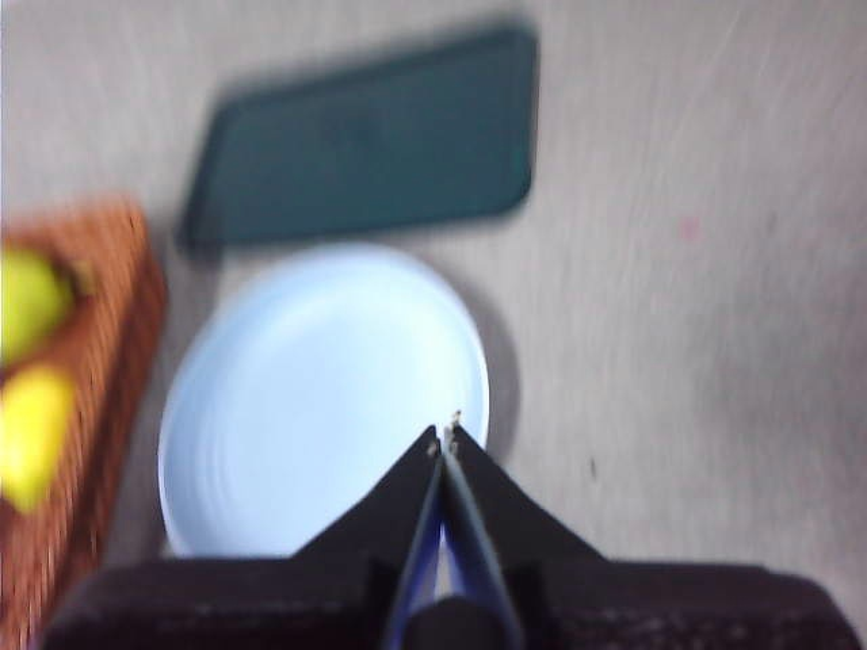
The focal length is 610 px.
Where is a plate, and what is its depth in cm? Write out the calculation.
Position in the image: (327, 393)
Edge pixels: (159, 479), (465, 308)
Size in pixels = √((465 − 159)² + (479 − 308)²) = 351 px
Actual size ≈ 19.6 cm
Depth = focal length × actual size ÷ size in pixels = 610 × 19.6 ÷ 351 = 34.1 cm
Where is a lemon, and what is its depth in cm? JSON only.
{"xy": [34, 434], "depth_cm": 36.7}
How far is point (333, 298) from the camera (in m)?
0.383
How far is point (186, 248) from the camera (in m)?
0.443
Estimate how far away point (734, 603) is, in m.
0.054
